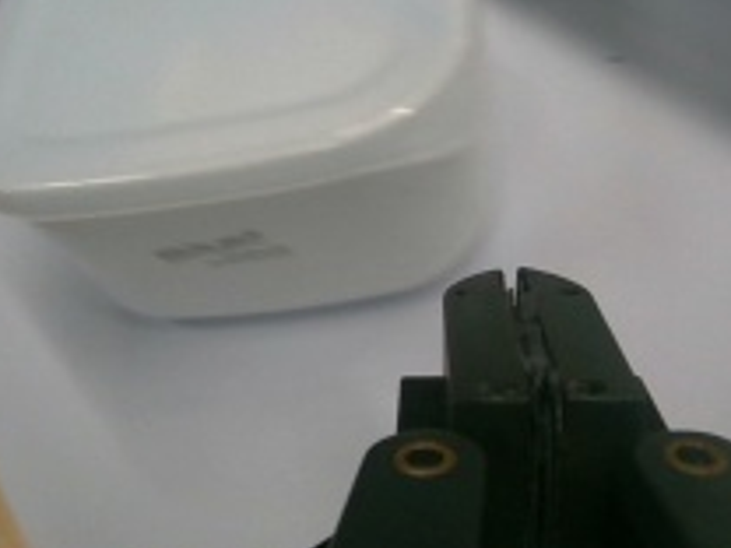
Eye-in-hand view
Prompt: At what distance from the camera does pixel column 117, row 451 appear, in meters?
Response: 0.194 m

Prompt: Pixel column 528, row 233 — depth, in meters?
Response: 0.195 m

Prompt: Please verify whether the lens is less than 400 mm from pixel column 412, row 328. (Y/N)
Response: Y

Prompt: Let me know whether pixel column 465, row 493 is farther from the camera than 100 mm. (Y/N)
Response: N

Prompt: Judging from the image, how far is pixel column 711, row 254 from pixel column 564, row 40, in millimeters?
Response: 86 mm

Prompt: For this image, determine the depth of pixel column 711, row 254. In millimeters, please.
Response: 177 mm

